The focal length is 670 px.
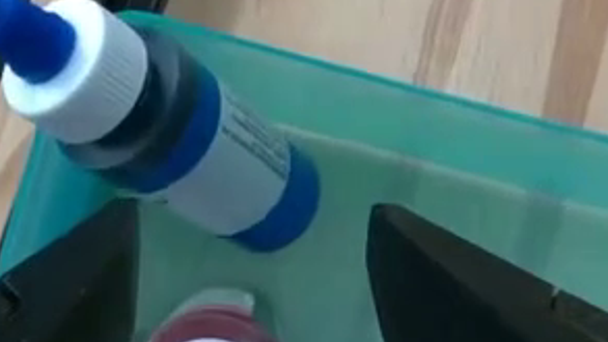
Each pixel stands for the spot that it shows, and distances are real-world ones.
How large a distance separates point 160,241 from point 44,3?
89 mm

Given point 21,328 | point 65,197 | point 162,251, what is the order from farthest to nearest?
point 162,251 → point 65,197 → point 21,328

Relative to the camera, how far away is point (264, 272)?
0.215 metres

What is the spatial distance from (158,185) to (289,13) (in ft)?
0.330

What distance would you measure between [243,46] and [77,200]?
0.229 ft

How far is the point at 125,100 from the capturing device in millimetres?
124

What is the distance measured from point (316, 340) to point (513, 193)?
0.077 meters

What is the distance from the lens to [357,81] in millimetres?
217

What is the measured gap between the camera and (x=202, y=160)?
0.474 ft

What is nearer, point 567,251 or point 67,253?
point 67,253

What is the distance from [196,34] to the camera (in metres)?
0.211

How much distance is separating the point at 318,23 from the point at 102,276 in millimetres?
159

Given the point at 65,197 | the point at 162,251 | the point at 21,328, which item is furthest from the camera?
the point at 162,251

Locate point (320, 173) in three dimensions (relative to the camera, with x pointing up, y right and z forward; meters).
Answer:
(0.000, 0.004, 0.219)

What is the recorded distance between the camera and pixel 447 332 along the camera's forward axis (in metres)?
0.085

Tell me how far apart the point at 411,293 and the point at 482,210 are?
0.439ft

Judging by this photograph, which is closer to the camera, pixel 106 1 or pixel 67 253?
pixel 67 253

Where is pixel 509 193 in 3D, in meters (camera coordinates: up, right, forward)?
(-0.007, 0.063, 0.222)

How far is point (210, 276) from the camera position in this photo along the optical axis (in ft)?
0.700

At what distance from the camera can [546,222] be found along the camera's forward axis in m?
0.222

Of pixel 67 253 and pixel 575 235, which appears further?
pixel 575 235

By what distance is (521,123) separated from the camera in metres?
0.219

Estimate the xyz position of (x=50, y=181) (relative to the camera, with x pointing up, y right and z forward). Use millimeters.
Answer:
(-3, -68, 174)
